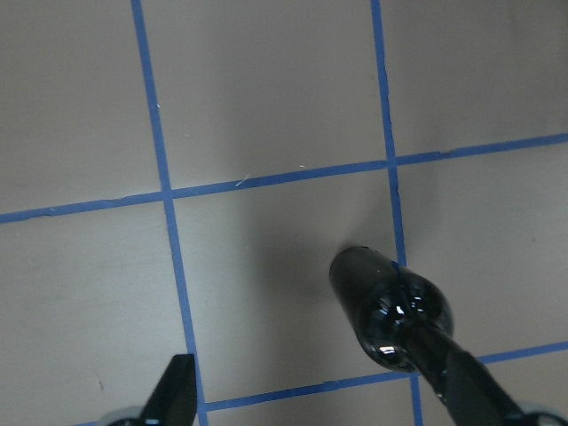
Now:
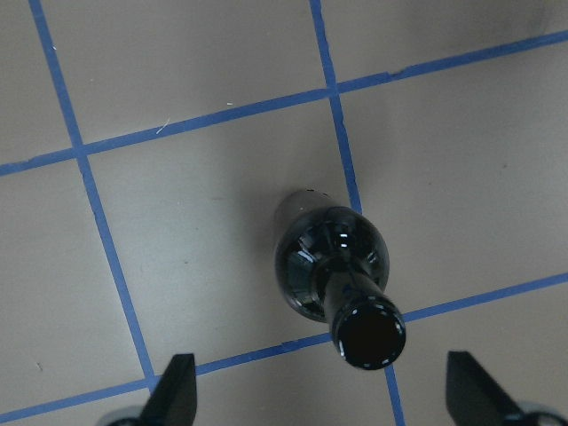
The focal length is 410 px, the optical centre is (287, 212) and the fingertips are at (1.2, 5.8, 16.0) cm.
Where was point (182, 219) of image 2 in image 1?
[248, 262]
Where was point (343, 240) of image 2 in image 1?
[417, 302]
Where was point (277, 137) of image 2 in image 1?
[339, 198]
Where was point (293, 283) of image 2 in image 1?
[372, 334]
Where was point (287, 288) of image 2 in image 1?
[366, 337]
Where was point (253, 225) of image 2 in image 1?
[311, 273]
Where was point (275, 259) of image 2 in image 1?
[350, 311]
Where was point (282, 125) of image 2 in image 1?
[345, 188]
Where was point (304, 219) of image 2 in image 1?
[383, 283]
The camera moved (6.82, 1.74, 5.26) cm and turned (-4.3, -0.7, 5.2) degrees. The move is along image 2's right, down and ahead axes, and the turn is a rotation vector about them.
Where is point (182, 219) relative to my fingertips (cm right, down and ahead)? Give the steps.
In image 1: (248, 262)
Lens distortion: small
Without the rotation = (248, 262) rotated by (4.3, 0.7, -5.2) degrees = (257, 234)
Disparity in x = 257 − 182 = 75 px
Pixels from centre = 257 − 287 = -30 px
Depth = (focal length × move right − pixels from centre × move ahead) / disparity = (410 × 6.82 − (-30) × 5.26) / 75 = (2796.2 − (-157.8)) / 75 = 2954 / 75 = 39.4 cm
Right of the camera = (x − centre x) × depth / focal length = (182 − 287) × 39.4 / 410 = -10.1 cm
Down from the camera = (y − centre y) × depth / focal length = (219 − 212) × 39.4 / 410 = 0.7 cm
Offset = (right, down, depth) − fingertips = (-10.1, 0.7, 39.4) − (1.2, 5.8, 16.0) = (-11.3, -5.1, 23.4) cm
Between the fingers? no
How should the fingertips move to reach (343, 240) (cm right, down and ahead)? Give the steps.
In image 1: (417, 302)
Lens distortion: small
Without the rotation = (417, 302) rotated by (4.3, 0.7, -5.2) degrees = (427, 258)
Disparity in x = 427 − 343 = 84 px
Pixels from centre = 427 − 287 = 140 px
Depth = (focal length × move right − pixels from centre × move ahead) / disparity = (410 × 6.82 − 140 × 5.26) / 84 = (2796.2 − 736.4) / 84 = 2059.8 / 84 = 24.5 cm
Right of the camera = (x − centre x) × depth / focal length = (343 − 287) × 24.5 / 410 = 3.3 cm
Down from the camera = (y − centre y) × depth / focal length = (240 − 212) × 24.5 / 410 = 1.7 cm
Offset = (right, down, depth) − fingertips = (3.3, 1.7, 24.5) − (1.2, 5.8, 16.0) = (2.1, -4.1, 8.5) cm
Between the fingers? no
